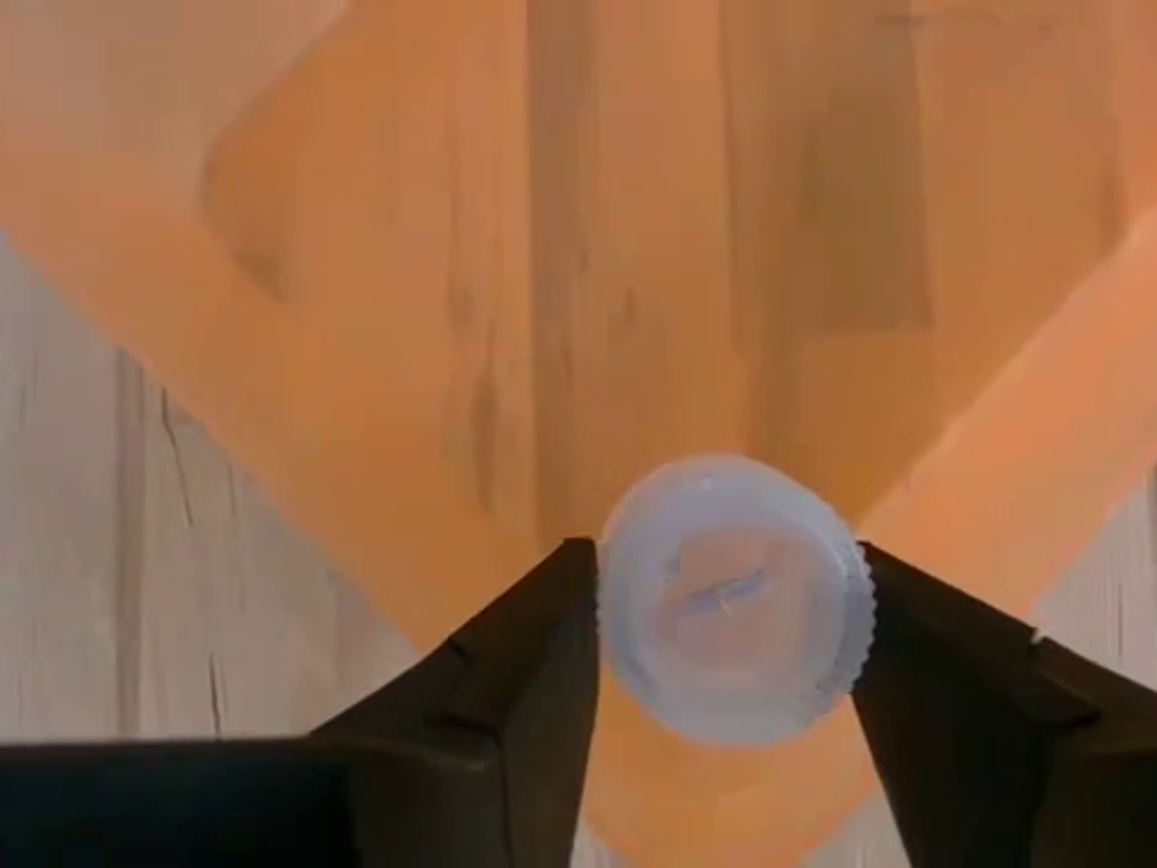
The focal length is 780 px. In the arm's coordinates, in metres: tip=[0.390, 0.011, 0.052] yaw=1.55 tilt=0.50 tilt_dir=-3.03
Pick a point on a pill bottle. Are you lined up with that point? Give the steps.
Pill bottle: at (729, 599)
Going straight down, the gripper lands at: (728, 567)
Offset right in the picture ≈ 0.000 m
Offset up in the picture ≈ -0.003 m
Picture right, in the arm's axes = (cos(yaw), sin(yaw)) = (cos(1.55), sin(1.55)) = (0.021, 1.000)
Picture up, in the arm's axes = (-sin(yaw), cos(yaw)) = (-1.000, 0.021)
Move = offset right × picture right + offset up × picture up = 0.000 × (0.021, 1.000) + (-0.003) × (-1.000, 0.021) = (0.003, 0.000) m
New position = tip + move = (0.390, 0.011) + (0.003, 0.000) = (0.393, 0.011) m
Length of the move = √(0.003² + 0.000²) = 0.003 m
Lined up (within 0.02 m)? 0.003 < 0.02, so yes
